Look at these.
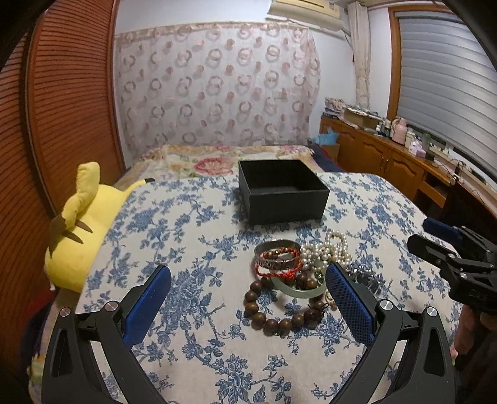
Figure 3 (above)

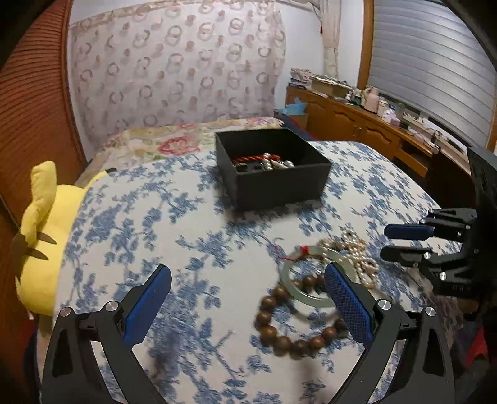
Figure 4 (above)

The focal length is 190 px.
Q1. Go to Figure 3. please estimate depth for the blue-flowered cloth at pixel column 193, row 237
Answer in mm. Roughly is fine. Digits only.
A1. 274

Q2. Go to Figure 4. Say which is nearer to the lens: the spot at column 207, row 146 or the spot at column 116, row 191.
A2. spot at column 116, row 191

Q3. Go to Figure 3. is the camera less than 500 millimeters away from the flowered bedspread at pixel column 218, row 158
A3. no

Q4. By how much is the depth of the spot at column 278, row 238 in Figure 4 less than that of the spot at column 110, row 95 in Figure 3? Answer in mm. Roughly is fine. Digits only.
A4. 603

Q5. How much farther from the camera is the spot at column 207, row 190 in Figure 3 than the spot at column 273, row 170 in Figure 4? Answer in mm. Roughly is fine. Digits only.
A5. 180

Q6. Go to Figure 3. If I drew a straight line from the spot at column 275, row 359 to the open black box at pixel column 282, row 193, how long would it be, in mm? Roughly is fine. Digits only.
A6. 210

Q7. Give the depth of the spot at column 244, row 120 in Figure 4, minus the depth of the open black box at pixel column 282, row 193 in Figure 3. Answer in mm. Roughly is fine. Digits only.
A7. 1093

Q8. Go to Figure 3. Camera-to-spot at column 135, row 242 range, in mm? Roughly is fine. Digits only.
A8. 255

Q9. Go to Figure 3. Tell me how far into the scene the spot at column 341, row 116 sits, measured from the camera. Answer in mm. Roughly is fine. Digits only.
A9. 1751

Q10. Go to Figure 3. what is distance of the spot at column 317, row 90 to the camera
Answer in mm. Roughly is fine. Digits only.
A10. 1850

